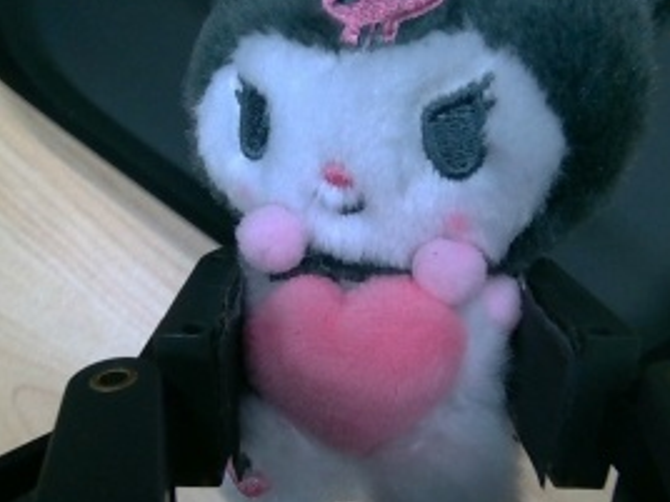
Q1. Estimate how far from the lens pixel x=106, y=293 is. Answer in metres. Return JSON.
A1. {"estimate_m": 0.193}

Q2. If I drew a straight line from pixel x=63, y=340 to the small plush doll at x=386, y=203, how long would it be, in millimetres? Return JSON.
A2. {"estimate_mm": 165}

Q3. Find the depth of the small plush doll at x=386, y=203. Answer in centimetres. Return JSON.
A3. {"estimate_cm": 7.1}

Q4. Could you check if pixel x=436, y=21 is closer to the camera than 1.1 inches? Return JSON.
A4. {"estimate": false}

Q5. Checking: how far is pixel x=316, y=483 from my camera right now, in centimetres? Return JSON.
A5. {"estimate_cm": 8.0}

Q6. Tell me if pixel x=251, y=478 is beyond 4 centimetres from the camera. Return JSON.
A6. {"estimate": true}

